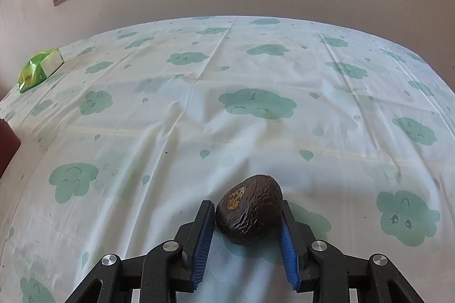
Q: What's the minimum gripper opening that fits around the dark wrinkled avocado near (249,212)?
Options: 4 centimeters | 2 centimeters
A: 4 centimeters
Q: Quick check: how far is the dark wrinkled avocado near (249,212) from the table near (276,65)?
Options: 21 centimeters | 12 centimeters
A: 21 centimeters
